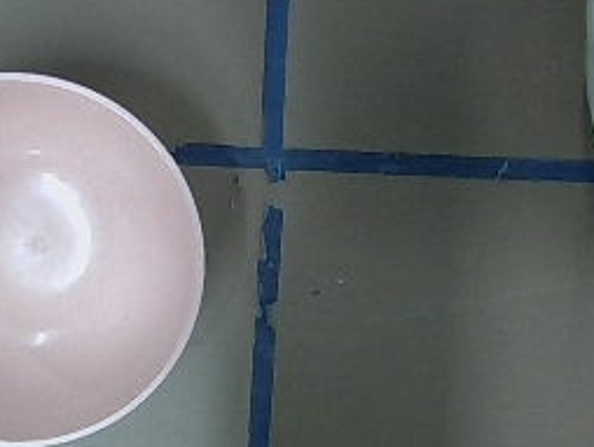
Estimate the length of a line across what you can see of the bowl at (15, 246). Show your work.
Physical size ≈ 14.9 cm
Edges: (14, 73), (14, 445)
Apparent size = 445 - 73 = 372 px
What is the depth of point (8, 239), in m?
0.488
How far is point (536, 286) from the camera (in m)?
0.498
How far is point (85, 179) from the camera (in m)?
0.482
